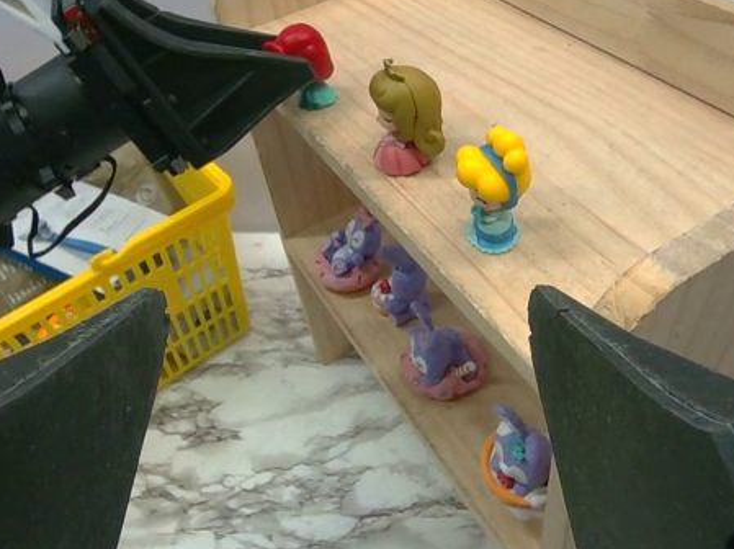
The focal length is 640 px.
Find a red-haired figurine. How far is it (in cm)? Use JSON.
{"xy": [303, 41], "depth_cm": 36.6}
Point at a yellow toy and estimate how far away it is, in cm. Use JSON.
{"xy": [494, 172], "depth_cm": 26.2}
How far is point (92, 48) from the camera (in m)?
0.30
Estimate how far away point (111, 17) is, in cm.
29.7
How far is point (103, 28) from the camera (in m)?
0.30
